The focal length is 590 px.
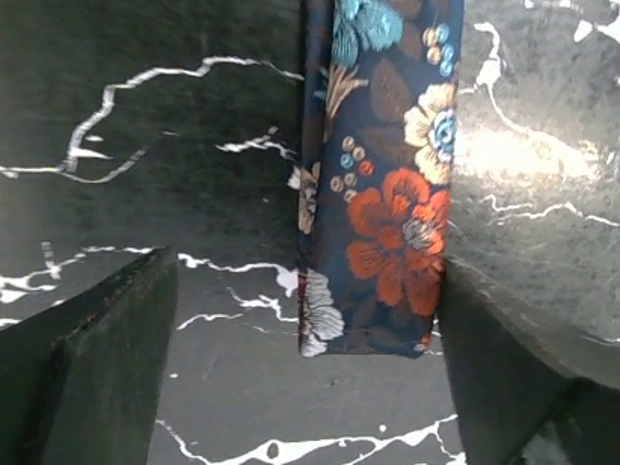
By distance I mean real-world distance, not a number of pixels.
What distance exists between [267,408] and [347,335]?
6.6 cm

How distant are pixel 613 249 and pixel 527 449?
10.5 cm

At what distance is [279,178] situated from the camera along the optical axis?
0.530 feet

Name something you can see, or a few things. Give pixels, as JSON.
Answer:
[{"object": "floral tie", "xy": [382, 126]}]

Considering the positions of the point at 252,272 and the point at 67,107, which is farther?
the point at 252,272

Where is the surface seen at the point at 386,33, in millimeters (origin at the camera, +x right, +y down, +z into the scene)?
(17, -43, 125)

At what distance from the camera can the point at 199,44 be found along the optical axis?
0.146 m

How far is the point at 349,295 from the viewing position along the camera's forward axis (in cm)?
13.8

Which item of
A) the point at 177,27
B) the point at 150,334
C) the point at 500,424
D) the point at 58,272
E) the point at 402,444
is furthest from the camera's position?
the point at 402,444

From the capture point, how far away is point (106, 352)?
97mm

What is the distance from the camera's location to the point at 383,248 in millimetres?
134

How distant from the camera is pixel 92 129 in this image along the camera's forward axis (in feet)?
0.507

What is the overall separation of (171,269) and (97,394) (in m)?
0.049

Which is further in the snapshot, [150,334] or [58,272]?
[58,272]

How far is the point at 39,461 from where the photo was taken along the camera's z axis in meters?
0.075

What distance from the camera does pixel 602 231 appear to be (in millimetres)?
171

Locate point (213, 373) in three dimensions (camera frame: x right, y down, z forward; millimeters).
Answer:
(-30, 44, 189)

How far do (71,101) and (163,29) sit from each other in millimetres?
31
